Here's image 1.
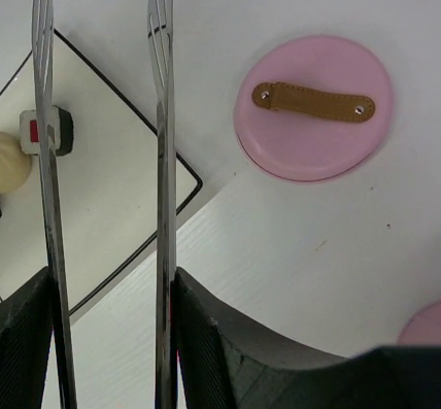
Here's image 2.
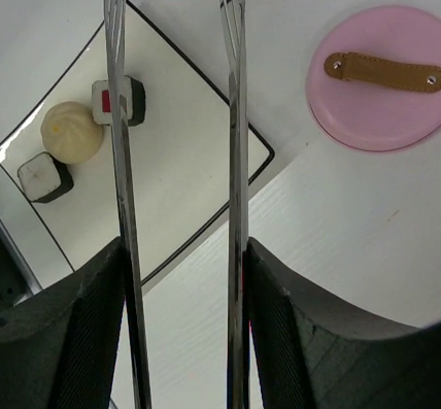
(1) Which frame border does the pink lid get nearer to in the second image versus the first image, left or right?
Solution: right
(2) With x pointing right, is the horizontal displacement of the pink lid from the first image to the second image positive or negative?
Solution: positive
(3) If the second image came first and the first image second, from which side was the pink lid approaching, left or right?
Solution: right
